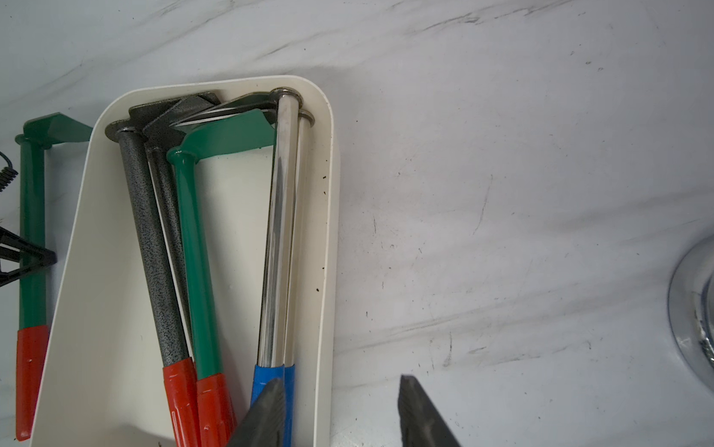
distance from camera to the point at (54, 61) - 41 centimeters
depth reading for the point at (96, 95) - 39 centimeters
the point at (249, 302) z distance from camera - 30 centimeters
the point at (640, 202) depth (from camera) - 30 centimeters
